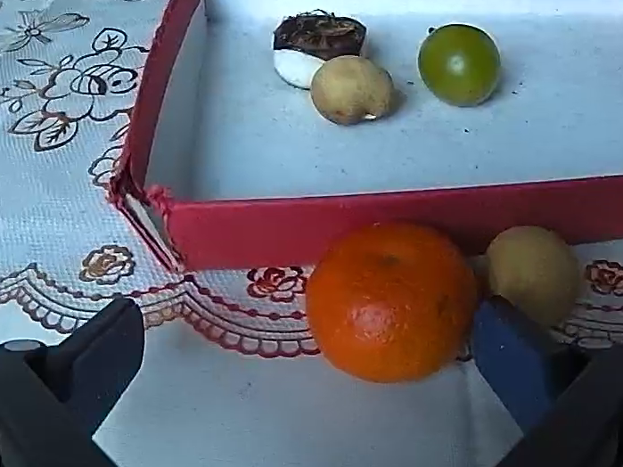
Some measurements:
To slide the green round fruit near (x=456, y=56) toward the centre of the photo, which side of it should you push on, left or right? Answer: Right.
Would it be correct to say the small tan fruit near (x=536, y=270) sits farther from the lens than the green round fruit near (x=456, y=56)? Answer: No.
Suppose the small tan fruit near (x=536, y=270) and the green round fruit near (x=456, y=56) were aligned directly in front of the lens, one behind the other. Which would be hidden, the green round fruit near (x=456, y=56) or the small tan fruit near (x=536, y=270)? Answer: The green round fruit.
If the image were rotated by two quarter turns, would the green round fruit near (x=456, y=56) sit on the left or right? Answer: Left.
